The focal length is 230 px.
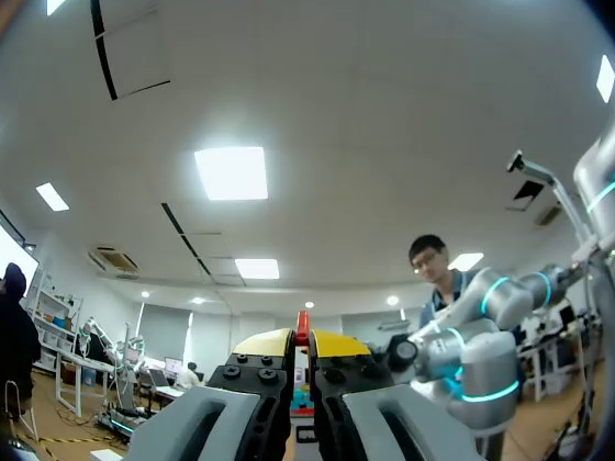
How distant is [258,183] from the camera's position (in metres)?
2.02

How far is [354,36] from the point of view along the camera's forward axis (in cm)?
103.6

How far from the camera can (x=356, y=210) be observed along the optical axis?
95.62 inches

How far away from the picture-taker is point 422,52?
3.479 ft

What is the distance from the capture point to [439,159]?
6.048 feet

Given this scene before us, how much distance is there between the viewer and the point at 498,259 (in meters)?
3.85

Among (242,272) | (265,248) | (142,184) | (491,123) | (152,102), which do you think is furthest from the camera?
(242,272)

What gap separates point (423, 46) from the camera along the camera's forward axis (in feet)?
3.36

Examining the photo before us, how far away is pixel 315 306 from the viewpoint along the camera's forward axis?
4589 mm

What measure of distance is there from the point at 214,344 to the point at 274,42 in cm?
553.9

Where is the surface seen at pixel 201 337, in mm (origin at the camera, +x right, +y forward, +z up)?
(-2514, 4709, -2553)

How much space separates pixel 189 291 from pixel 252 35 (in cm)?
431.1

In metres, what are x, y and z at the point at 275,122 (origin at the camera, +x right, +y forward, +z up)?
(-0.237, 1.574, 0.798)

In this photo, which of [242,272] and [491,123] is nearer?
[491,123]

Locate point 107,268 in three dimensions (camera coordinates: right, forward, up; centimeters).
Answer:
(-405.8, 336.6, -77.0)

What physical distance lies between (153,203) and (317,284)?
289.1 centimetres

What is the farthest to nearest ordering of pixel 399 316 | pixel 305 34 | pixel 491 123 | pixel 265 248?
1. pixel 399 316
2. pixel 265 248
3. pixel 491 123
4. pixel 305 34

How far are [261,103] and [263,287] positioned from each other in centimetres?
313.1

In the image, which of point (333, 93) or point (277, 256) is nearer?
point (333, 93)

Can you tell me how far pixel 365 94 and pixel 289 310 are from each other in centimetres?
432.8

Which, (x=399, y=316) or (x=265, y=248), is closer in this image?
(x=265, y=248)

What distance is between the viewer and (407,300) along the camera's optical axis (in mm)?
4748

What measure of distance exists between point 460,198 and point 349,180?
140.8 centimetres
